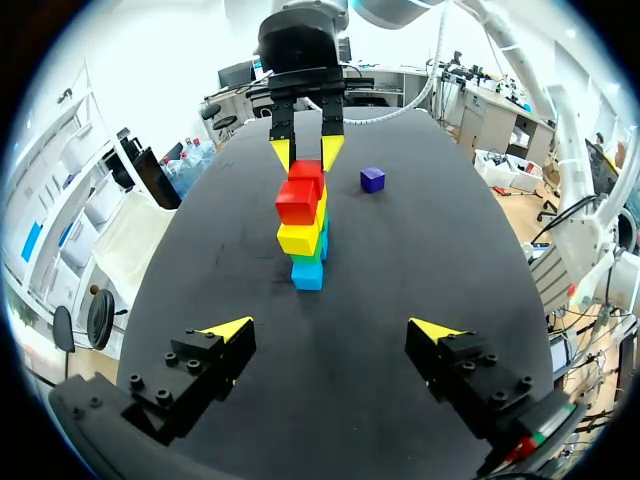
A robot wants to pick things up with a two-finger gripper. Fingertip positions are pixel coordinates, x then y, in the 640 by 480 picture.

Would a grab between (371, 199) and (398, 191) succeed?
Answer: No

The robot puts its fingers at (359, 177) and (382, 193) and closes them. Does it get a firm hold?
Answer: Yes

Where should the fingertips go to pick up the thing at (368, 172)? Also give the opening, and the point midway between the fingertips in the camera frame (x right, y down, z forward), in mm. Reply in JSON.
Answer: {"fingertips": [[359, 174], [386, 194]], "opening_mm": 73, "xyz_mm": [73, -105, 349]}

